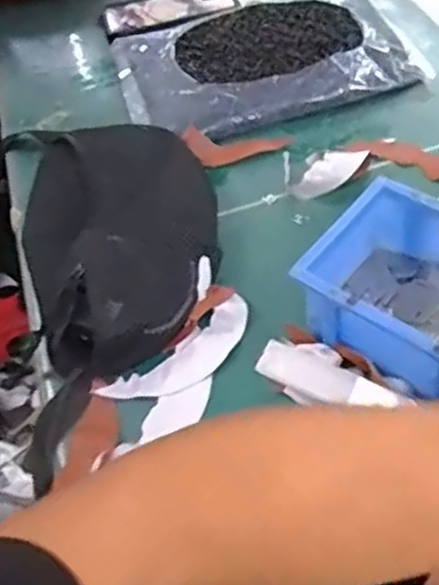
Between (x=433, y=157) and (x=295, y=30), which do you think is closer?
(x=433, y=157)

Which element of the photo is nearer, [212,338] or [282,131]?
[212,338]

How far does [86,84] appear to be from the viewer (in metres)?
0.807

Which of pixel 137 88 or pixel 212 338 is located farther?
pixel 137 88

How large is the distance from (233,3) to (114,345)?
21.04 inches

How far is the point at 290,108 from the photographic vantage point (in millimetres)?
709

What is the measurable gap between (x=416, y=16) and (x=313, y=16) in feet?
0.464

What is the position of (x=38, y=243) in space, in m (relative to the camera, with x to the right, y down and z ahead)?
(-0.154, -0.043, 0.622)

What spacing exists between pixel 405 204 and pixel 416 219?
14 mm

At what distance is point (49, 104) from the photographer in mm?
797

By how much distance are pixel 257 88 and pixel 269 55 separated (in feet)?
0.193

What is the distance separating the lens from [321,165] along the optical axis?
0.629m

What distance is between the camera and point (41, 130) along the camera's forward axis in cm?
76.0

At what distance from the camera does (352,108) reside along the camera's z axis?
70.8cm

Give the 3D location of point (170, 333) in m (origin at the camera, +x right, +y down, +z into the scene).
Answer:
(-0.037, 0.030, 0.555)

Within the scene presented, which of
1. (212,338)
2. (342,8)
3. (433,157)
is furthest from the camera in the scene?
(342,8)

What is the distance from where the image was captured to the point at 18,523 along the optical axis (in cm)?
29.9

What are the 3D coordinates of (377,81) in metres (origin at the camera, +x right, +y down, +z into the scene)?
(0.163, -0.217, 0.723)

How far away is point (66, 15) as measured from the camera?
3.164 feet

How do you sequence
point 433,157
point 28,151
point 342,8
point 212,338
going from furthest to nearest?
point 342,8
point 28,151
point 433,157
point 212,338

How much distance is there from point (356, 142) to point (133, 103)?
0.248 m

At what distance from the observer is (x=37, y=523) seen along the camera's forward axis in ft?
0.982

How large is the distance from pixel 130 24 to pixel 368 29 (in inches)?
11.59
